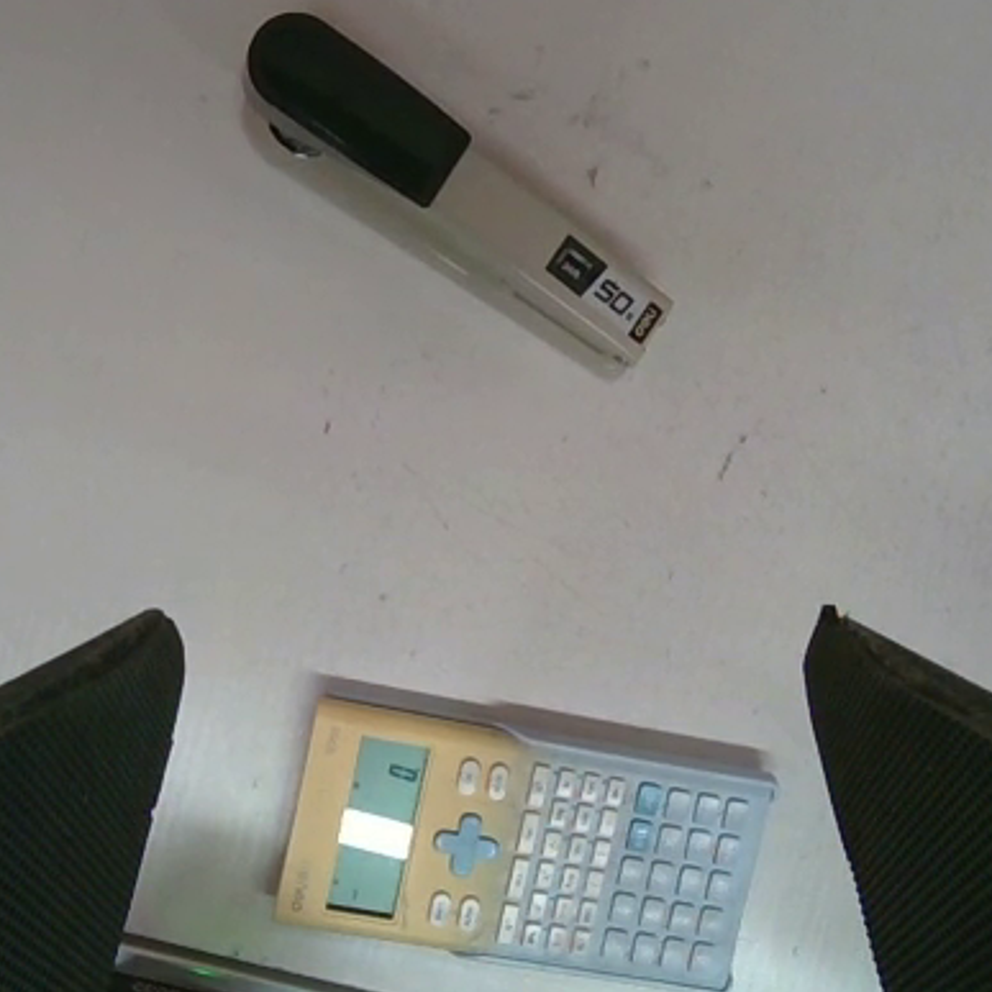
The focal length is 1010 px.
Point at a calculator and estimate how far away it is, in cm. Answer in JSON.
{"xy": [470, 836], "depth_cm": 33.6}
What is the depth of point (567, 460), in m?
0.348
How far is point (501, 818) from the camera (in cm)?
33.8
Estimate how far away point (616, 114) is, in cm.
34.3
